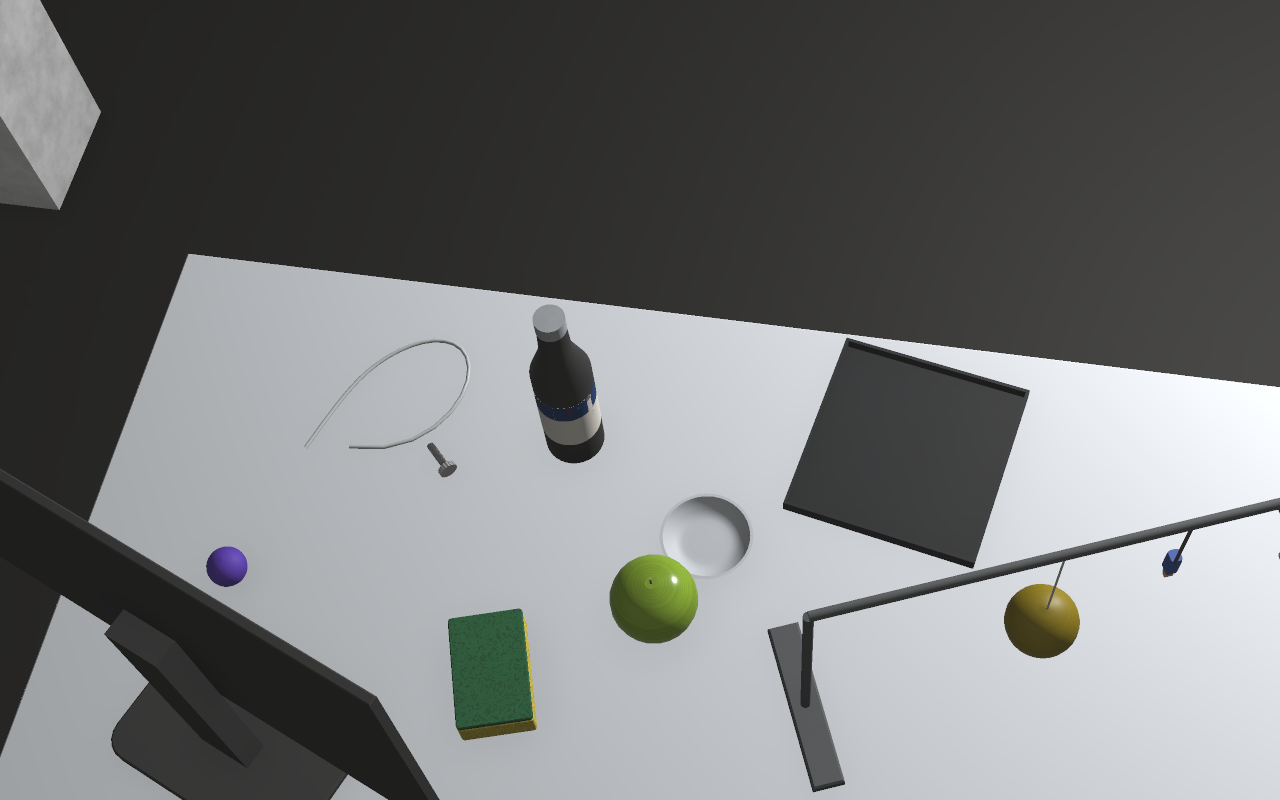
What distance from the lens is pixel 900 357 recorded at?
1.768 m

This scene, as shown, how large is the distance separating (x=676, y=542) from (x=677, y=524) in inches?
0.73

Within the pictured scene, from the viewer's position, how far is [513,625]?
5.339ft

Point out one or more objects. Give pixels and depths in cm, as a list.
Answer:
- plug [1170,564]: 149.8 cm

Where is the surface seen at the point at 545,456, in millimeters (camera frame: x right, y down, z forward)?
(-96, 58, 1754)

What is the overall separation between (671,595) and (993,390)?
414 mm

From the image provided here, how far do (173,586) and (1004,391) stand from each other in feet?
2.964

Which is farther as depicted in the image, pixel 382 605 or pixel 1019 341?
pixel 1019 341

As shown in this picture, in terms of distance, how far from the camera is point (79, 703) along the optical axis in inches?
65.33

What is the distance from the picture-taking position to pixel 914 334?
2.843 m

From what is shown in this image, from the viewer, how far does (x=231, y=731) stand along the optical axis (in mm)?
1541

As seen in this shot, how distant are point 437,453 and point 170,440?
0.288 metres

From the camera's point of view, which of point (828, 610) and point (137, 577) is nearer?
point (137, 577)

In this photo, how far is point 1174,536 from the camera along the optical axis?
166.2 cm

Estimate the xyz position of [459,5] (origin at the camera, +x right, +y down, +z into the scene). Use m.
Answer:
(-0.343, -0.750, 3.268)

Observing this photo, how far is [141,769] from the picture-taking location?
5.289ft

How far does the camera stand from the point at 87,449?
285.0 centimetres

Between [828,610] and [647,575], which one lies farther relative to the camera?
[647,575]
